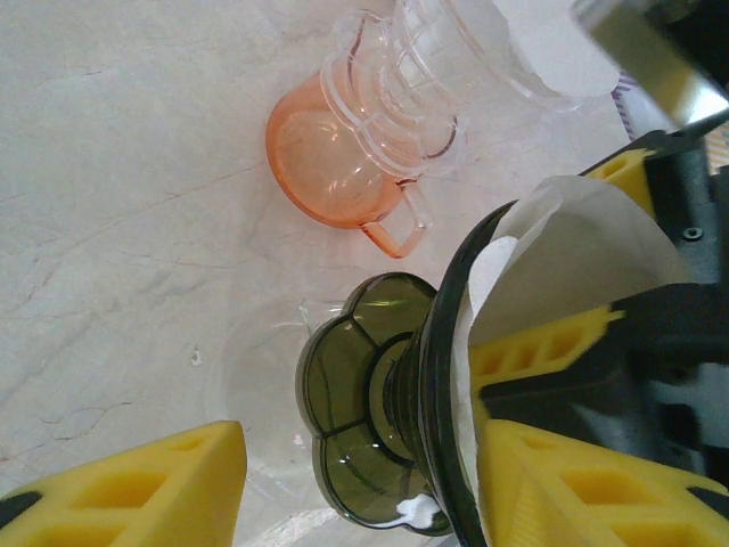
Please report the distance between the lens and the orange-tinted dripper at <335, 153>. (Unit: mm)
About 312 mm.
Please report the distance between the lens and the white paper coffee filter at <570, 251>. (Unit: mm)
About 119 mm.
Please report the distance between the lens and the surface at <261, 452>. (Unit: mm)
About 246 mm.
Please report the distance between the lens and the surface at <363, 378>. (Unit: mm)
About 159 mm.
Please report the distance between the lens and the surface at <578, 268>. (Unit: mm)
About 121 mm.
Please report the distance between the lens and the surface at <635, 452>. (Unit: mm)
About 94 mm.
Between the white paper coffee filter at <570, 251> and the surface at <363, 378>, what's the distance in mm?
80 mm or so.
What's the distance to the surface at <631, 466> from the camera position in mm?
Estimated at 69 mm.
